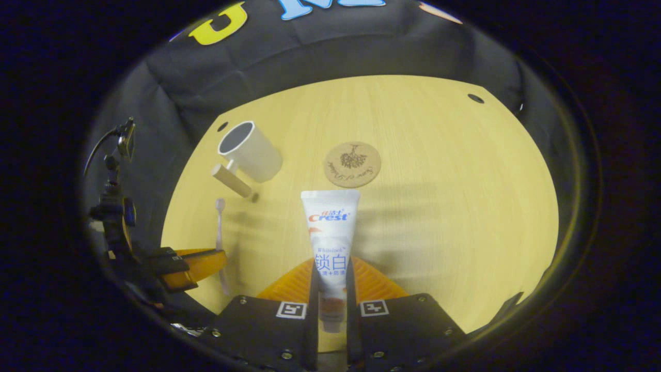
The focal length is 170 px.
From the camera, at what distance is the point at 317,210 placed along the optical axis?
11.4 cm

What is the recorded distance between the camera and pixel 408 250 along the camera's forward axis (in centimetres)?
18.3

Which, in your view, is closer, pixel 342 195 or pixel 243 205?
pixel 342 195

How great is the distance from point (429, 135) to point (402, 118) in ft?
0.236

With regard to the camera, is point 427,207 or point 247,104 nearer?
point 427,207

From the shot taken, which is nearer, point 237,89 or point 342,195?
point 342,195

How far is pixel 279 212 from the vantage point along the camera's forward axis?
0.255 metres

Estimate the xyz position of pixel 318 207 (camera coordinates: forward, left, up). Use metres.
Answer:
(0.114, 0.009, -0.013)

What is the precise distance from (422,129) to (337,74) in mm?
446

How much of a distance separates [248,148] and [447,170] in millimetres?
307

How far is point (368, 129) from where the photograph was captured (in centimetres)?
29.1

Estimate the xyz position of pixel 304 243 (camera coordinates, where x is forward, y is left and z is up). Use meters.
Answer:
(0.222, 0.037, -0.084)

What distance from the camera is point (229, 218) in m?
0.277

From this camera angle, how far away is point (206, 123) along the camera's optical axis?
0.690 m

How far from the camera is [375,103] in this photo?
0.328 meters

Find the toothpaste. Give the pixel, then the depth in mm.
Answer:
(330, 232), 113 mm

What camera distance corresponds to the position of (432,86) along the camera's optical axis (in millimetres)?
319

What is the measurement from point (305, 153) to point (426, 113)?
0.904 feet
